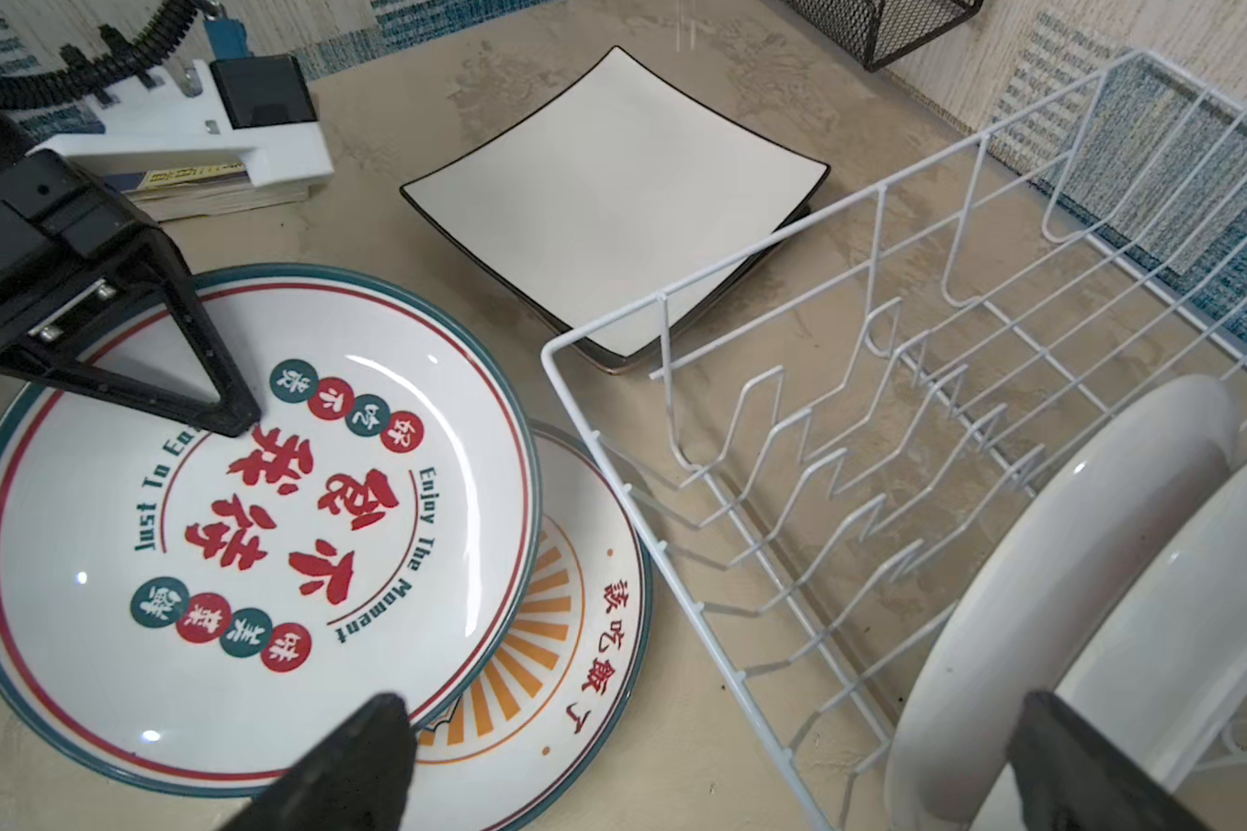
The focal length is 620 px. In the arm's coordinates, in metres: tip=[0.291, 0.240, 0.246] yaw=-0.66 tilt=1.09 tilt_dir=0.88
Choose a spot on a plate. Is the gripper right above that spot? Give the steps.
Plate: pixel (206, 587)
Spot straight below the gripper: (681, 818)
Error right in the picture ≈ -0.202 m
Error up in the picture ≈ 0.074 m
Picture right, in the arm's axes = (cos(yaw), sin(yaw)) = (cos(-0.66), sin(-0.66)) = (0.790, -0.613)
Picture up, in the arm's axes = (-sin(yaw), cos(yaw)) = (0.613, 0.790)
Move = error right × picture right + error up × picture up = -0.202 × (0.790, -0.613) + 0.074 × (0.613, 0.790) = (-0.114, 0.182) m
Target = tip + move = (0.291, 0.240) + (-0.114, 0.182) = (0.177, 0.422) m
Length of the move = √((-0.114)² + 0.182²) = 0.215 m
Lined up (within 0.02 m)? 0.215 ≥ 0.02, so no
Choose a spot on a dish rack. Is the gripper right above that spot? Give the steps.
Dish rack: pixel (1003, 347)
Spot straight below the gripper: (681, 818)
Error right in the picture ≈ 0.215 m
Error up in the picture ≈ 0.253 m
Picture right, in the arm's axes = (cos(yaw), sin(yaw)) = (cos(-0.66), sin(-0.66)) = (0.790, -0.613)
Picture up, in the arm's axes = (-sin(yaw), cos(yaw)) = (0.613, 0.790)
Move = error right × picture right + error up × picture up = 0.215 × (0.790, -0.613) + 0.253 × (0.613, 0.790) = (0.325, 0.068) m
Target = tip + move = (0.291, 0.240) + (0.325, 0.068) = (0.616, 0.308) m
Length of the move = √(0.325² + 0.068²) = 0.332 m
Lined up (within 0.02 m)? 0.332 ≥ 0.02, so no
